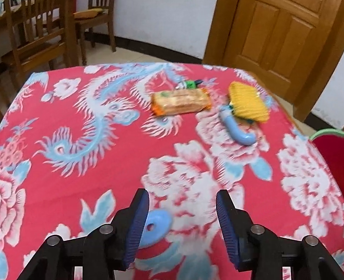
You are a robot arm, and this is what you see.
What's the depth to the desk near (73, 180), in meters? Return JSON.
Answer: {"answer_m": 0.191}
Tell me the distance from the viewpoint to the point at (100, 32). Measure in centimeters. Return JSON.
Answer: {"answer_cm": 168.9}
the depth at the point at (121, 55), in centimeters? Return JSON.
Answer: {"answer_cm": 164.6}
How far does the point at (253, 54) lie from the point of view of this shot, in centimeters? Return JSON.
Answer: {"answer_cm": 139.9}
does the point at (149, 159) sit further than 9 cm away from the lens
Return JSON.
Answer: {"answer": true}
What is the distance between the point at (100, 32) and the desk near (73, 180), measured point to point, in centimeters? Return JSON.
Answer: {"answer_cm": 205.0}
